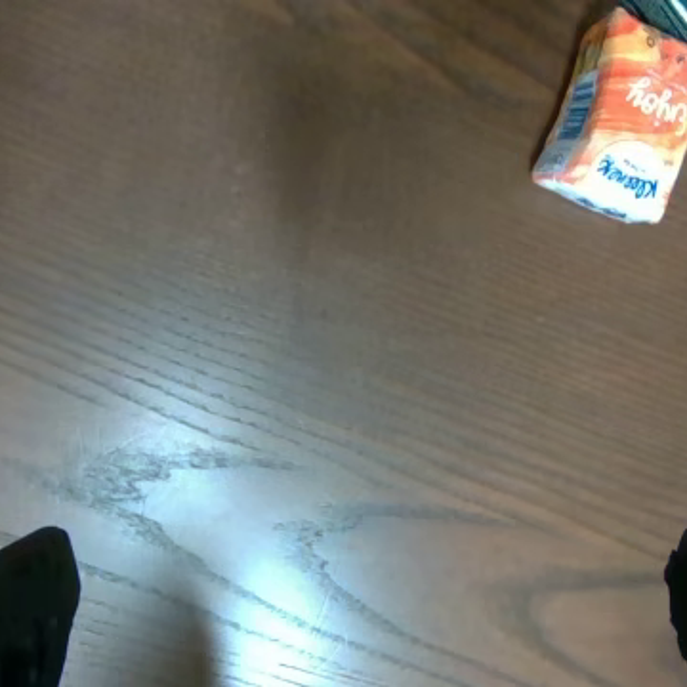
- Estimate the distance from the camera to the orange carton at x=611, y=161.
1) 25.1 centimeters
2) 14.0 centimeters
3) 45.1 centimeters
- 1
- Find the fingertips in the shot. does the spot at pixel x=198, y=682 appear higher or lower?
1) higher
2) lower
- 2
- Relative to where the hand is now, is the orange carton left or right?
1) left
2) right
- 2
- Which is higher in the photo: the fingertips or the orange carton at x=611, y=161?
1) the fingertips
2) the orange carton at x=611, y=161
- 2
